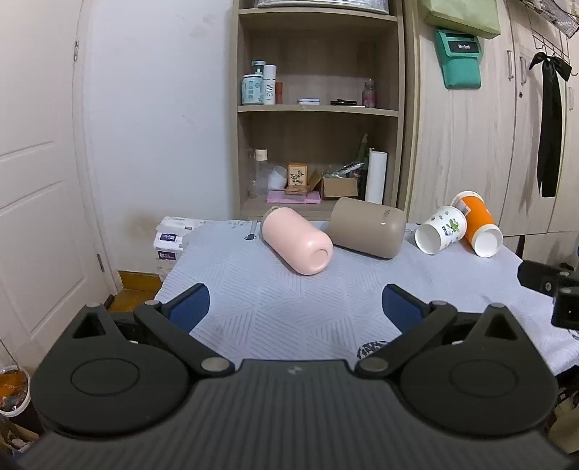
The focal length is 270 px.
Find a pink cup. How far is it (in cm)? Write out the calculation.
Location: (297, 242)
Edges: (280, 258), (310, 223)
Size in the image = √((310 - 280)² + (258 - 223)²) = 46 px
Actual size ≈ 6.2 cm
Depth = focal length × actual size / size in the image = 270 × 6.2 / 46 = 36.4 cm
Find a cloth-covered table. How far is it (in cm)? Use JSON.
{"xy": [290, 311], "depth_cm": 27.8}
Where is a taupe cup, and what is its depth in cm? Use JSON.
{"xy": [369, 228], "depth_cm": 36.8}
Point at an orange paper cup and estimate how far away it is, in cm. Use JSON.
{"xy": [478, 224], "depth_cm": 38.9}
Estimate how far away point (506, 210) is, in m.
0.727
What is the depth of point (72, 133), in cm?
90.7
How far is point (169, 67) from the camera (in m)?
0.946
